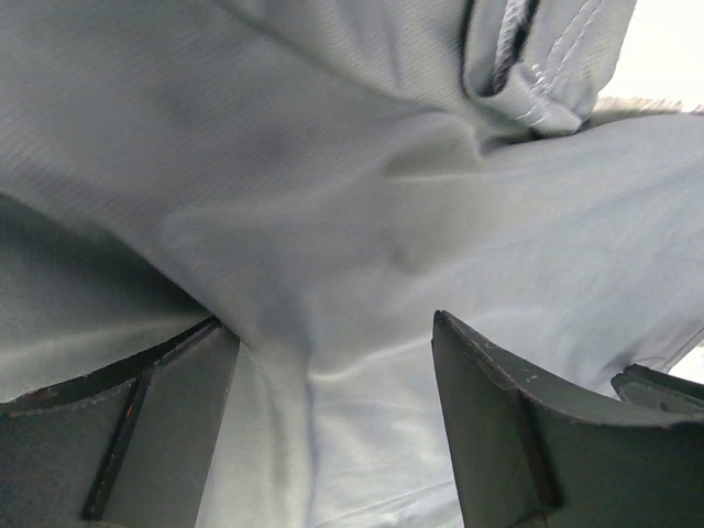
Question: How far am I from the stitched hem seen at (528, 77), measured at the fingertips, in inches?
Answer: 4.0 in

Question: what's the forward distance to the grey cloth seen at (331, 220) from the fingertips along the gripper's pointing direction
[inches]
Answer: 0.8 in

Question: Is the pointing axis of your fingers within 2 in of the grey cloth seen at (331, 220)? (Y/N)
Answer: Y

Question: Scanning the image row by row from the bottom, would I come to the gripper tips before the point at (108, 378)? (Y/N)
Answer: N

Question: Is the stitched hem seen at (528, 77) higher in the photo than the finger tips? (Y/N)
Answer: Y

